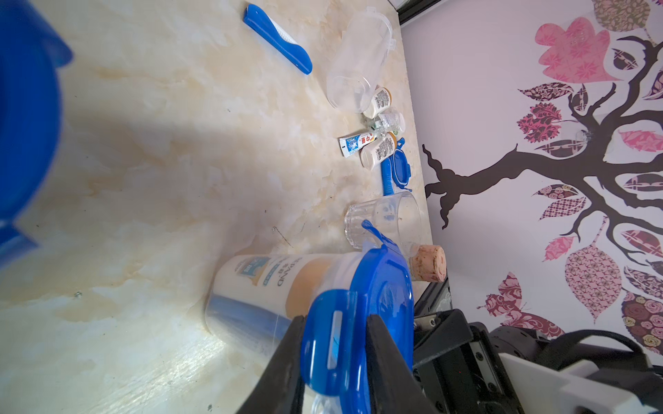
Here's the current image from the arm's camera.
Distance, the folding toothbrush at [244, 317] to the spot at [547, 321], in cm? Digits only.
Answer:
80.2
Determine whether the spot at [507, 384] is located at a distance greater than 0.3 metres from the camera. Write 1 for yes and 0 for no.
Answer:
0
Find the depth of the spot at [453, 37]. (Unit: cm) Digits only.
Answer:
65.7
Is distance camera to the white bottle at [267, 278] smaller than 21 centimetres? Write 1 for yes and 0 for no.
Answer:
1
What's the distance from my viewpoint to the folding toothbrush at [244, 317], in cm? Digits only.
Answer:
15.0
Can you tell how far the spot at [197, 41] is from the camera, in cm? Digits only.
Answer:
20.8
